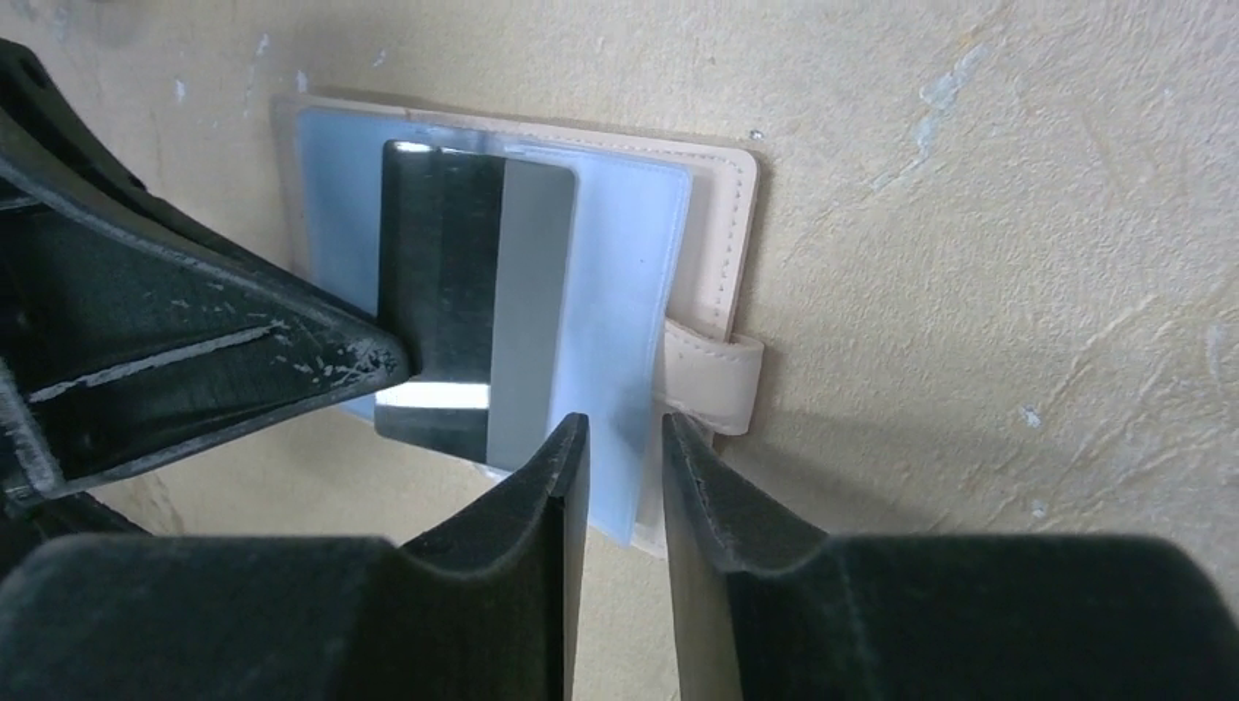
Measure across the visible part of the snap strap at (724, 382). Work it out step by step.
True size: about 2.3 cm
Opposite edges: (662, 369), (758, 390)
Size in pixels = sqrt((758 - 662)^2 + (390 - 369)^2) = 98 px
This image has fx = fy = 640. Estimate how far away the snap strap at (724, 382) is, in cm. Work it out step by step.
Distance = focal length * true size / size in pixels = 640 * 2.3 / 98 = 15.0 cm
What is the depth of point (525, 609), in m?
0.070
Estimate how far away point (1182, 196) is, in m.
0.105
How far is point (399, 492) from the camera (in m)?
0.224
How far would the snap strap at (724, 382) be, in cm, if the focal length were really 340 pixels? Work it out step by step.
Distance = focal length * true size / size in pixels = 340 * 2.3 / 98 = 8.0 cm
